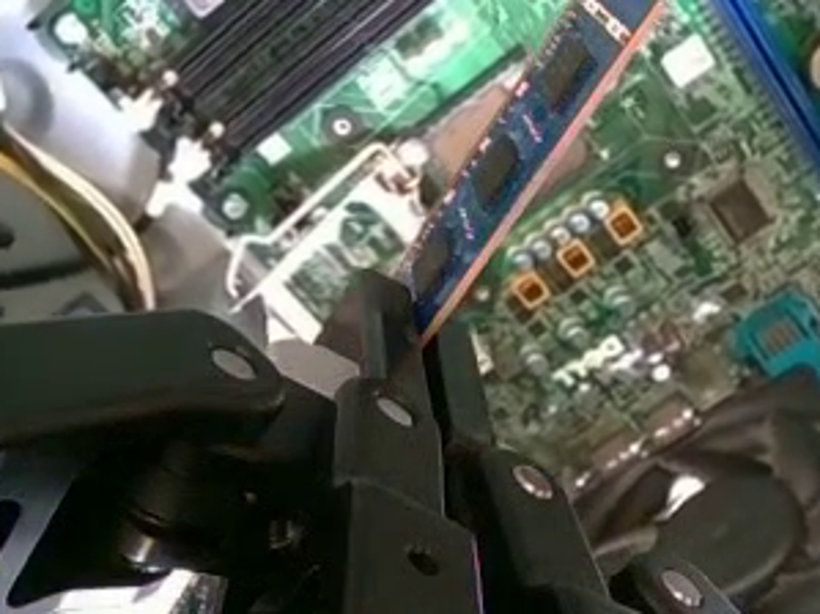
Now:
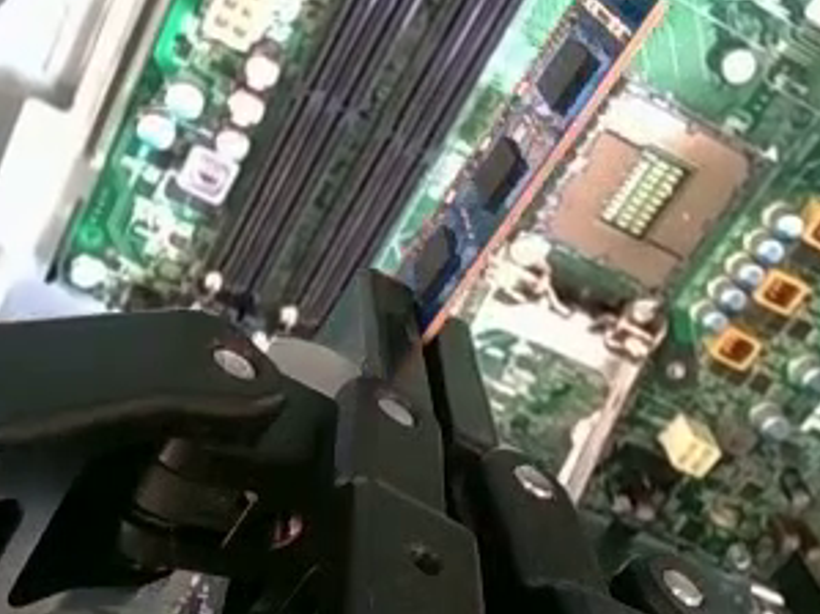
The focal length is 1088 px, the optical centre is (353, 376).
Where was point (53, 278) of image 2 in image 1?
[36, 27]
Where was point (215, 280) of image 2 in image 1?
[171, 77]
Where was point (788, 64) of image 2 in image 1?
[638, 92]
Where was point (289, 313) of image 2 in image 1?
[215, 128]
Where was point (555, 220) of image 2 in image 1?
[438, 139]
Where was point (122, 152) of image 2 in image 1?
out of view
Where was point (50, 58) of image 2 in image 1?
out of view
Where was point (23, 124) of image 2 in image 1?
out of view
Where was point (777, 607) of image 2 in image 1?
hidden
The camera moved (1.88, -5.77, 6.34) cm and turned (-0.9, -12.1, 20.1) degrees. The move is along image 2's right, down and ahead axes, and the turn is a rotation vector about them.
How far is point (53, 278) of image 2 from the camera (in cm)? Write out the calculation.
Match in image 1: (36, 27)
Lens distortion: small
Without the rotation = (36, 27) rotated by (0.9, 12.1, -20.1) degrees = (171, 111)
Parallax in y = 111 - 278 = -167 px
Pixels from centre = 111 - 376 = -265 px
Depth = (focal length · move down - pixels from centre · move ahead) / parallax = (1088 · (-5.77) - (-265) · 6.34) / (-167) = (-6277.76 - (-1680.1)) / (-167) = -4597.66 / (-167) = 27.5 cm
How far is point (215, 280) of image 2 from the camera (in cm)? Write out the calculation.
Match in image 1: (171, 77)
Lens distortion: small
Without the rotation = (171, 77) rotated by (0.9, 12.1, -20.1) degrees = (305, 106)
Parallax in y = 106 - 280 = -174 px
Pixels from centre = 106 - 376 = -270 px
Depth = (focal length · move down - pixels from centre · move ahead) / parallax = (1088 · (-5.77) - (-270) · 6.34) / (-174) = (-6277.76 - (-1711.8)) / (-174) = -4565.96 / (-174) = 26.2 cm
